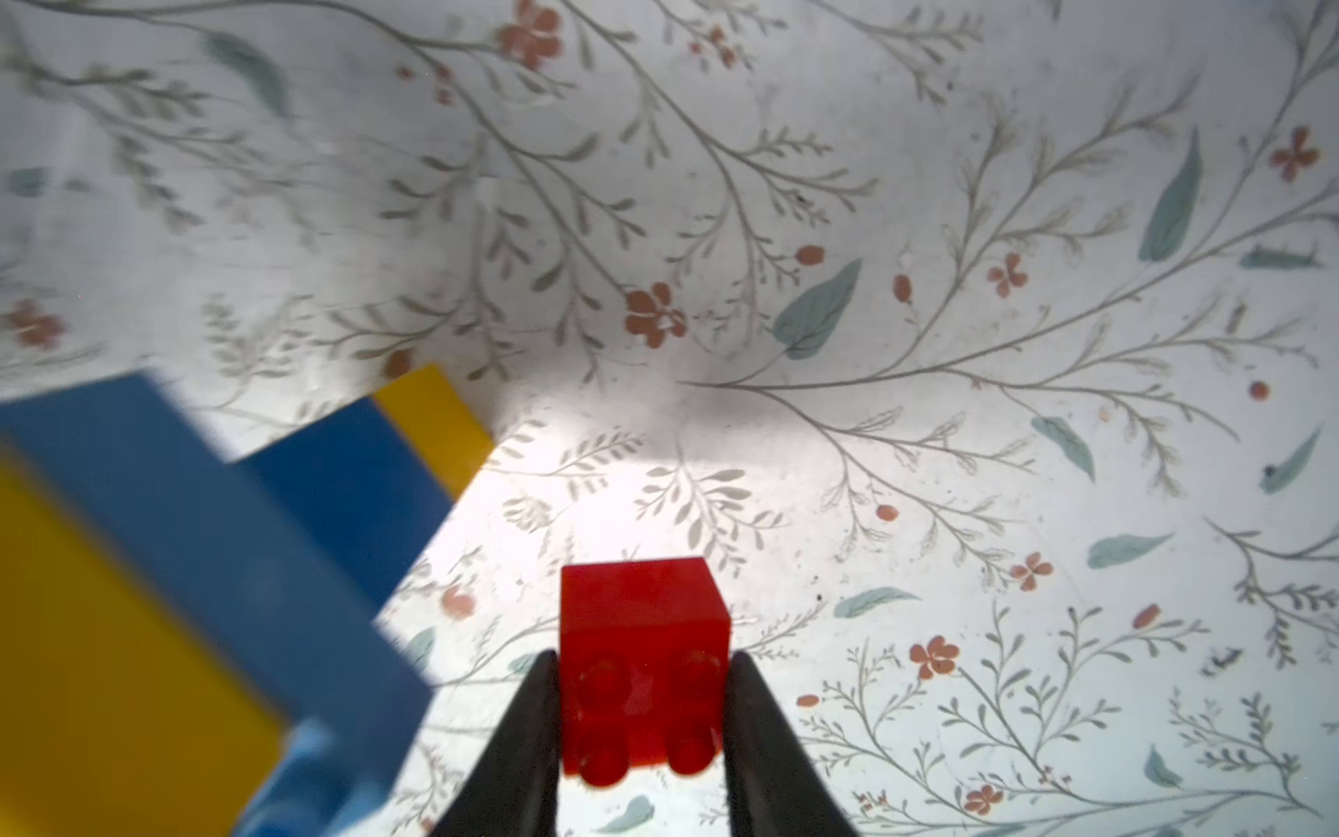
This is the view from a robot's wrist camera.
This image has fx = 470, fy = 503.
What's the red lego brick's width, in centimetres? 3.0 centimetres.
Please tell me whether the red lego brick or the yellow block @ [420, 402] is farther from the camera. The yellow block.
